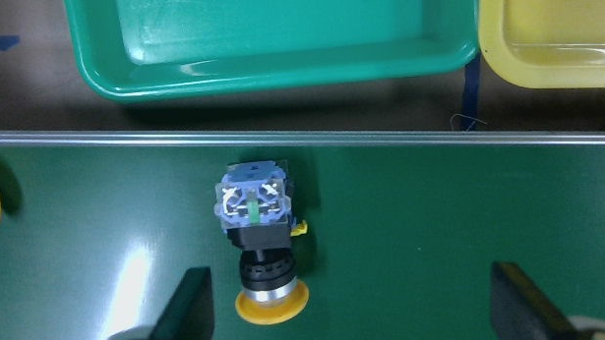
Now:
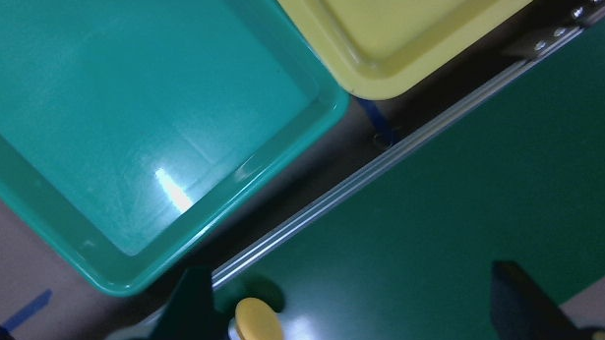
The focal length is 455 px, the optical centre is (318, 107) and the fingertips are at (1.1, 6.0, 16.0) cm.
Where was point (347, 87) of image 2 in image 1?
[483, 45]
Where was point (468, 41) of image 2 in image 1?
out of view
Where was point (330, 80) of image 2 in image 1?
[468, 27]
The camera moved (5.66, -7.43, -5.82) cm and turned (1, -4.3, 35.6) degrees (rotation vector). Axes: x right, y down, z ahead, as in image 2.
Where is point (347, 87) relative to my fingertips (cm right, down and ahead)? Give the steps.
In image 1: (483, 45)
Lens distortion: small
With the camera's turn undone = (483, 45) rotated by (-1, 4.3, -35.6) degrees = (453, -46)
Parallax in y = -46 − 87 = -133 px
Pixels from centre = -46 − 107 = -153 px
Depth = (focal length × move down − pixels from centre × move ahead) / parallax = (455 × (-7.43) − (-153) × (-5.82)) / (-133) = (-3380.65 − 890.46) / (-133) = -4271.11 / (-133) = 32.1 cm
Right of the camera = (x − centre x) × depth / focal length = (347 − 318) × 32.1 / 455 = 2.0 cm
Down from the camera = (y − centre y) × depth / focal length = (87 − 107) × 32.1 / 455 = -1.4 cm
Offset = (right, down, depth) − fingertips = (2.0, -1.4, 32.1) − (1.1, 6.0, 16.0) = (0.9, -7.4, 16.1) cm
Would closing now pinch that exact spot? no
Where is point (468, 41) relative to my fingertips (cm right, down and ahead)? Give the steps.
In image 1: out of view, so can't triangulate
Depth by eye ≈ 31.7 cm
Right of the camera = (x − centre x) × depth / focal length = (468 − 318) × 31.7 / 455 = 10.5 cm
Down from the camera = (y − centre y) × depth / focal length = (41 − 107) × 31.7 / 455 = -4.6 cm
Offset = (right, down, depth) − fingertips = (10.5, -4.6, 31.7) − (1.1, 6.0, 16.0) = (9.4, -10.6, 15.7) cm
Would closing now pinch that exact spot? no
